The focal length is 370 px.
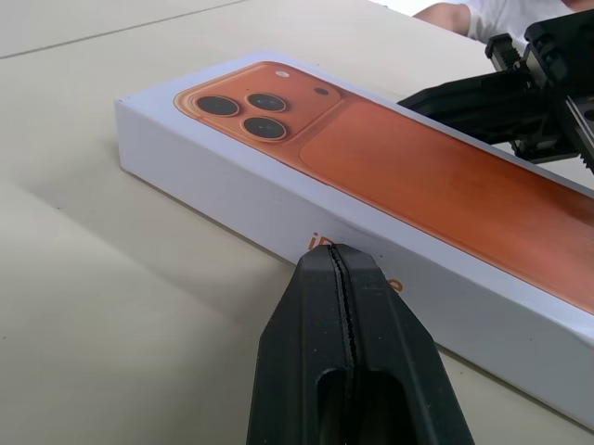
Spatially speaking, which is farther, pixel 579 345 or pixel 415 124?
pixel 415 124

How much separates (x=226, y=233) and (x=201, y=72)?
6.8 centimetres

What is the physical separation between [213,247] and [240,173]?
0.082 ft

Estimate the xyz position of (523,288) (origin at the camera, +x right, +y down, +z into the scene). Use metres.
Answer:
(0.056, 0.016, 0.089)

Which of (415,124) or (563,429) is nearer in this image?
(563,429)

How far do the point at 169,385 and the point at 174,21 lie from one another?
0.265 meters

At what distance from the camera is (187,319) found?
94 mm

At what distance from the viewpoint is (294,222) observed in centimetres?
10.4

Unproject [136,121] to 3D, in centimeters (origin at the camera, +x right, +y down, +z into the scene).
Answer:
(-5.0, -3.2, 11.2)

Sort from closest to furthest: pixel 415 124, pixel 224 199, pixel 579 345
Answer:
pixel 579 345 → pixel 224 199 → pixel 415 124

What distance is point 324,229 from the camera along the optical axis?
9.9 cm

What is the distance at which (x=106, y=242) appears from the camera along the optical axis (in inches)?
4.11

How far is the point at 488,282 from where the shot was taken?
8.8cm

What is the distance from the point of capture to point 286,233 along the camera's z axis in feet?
0.352

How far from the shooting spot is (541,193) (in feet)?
0.439

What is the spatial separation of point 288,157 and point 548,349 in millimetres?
85

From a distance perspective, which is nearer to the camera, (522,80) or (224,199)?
(224,199)

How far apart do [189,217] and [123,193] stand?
0.023 meters

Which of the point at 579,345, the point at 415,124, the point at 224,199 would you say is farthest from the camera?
the point at 415,124

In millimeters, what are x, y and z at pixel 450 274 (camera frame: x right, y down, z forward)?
(37, 13, 89)

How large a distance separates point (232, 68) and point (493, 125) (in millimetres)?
115

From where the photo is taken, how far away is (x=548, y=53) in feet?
0.453

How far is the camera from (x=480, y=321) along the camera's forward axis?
0.093 meters
